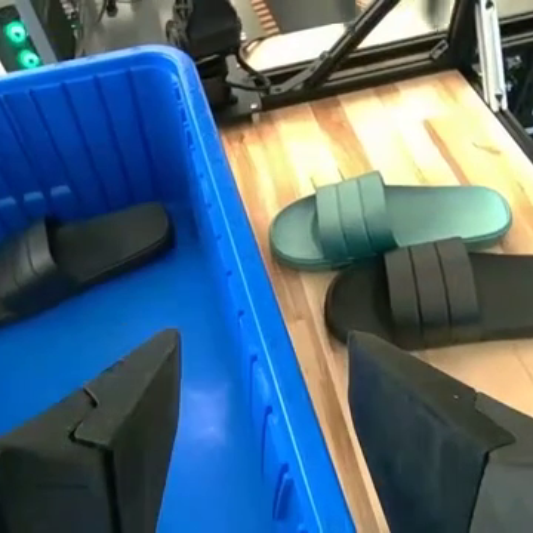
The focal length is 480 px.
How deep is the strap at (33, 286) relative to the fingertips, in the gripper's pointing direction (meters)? ~0.364 meters
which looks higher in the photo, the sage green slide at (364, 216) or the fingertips the sage green slide at (364, 216)
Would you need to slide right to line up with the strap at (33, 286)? no
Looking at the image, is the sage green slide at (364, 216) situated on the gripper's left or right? right
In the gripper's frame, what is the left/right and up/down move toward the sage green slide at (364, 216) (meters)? right by 0.128 meters and down by 0.060 meters
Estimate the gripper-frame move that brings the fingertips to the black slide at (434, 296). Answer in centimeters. right by 17.6 centimeters, down by 11.6 centimeters and forward by 30.6 centimeters
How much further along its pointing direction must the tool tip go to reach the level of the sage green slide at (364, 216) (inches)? ~15.1 inches
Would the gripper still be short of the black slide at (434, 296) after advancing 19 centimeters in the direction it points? yes
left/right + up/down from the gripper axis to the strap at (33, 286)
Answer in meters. left by 0.215 meters and down by 0.130 meters
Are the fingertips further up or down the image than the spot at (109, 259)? down
